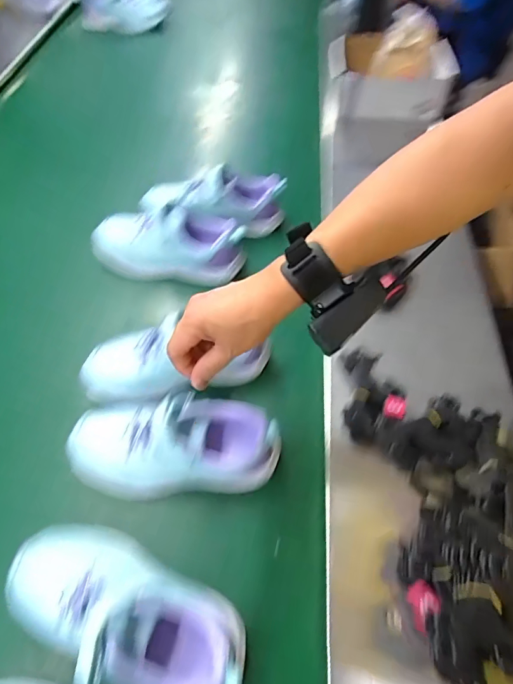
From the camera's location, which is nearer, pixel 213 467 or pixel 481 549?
pixel 481 549

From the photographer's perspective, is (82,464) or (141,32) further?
(141,32)

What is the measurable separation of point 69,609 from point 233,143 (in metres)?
0.91

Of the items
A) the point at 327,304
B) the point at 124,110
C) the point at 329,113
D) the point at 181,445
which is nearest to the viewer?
the point at 327,304

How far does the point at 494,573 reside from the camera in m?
0.35

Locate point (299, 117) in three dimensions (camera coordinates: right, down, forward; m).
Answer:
(0.096, -0.502, 0.903)

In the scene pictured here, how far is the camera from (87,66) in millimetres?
1336

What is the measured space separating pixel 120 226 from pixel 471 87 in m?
1.40

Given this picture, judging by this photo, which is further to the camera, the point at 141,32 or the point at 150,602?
the point at 141,32

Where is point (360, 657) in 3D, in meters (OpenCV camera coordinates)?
(0.150, 0.451, 0.580)

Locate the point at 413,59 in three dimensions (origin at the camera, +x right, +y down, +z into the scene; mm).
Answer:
(362, -651, 934)

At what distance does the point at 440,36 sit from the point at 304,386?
34.98 inches

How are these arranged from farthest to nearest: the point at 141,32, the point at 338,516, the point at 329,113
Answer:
the point at 141,32 > the point at 329,113 > the point at 338,516

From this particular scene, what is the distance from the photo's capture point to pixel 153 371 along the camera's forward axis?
1.660 ft

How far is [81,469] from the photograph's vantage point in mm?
465

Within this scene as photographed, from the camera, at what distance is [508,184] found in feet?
0.90

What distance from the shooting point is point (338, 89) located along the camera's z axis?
86.2 centimetres

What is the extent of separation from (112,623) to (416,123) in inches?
40.55

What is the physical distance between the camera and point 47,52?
1.27m

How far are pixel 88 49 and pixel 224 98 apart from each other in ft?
2.01

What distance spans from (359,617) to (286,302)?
570 millimetres

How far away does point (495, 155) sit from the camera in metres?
0.26

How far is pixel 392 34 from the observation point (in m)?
0.89
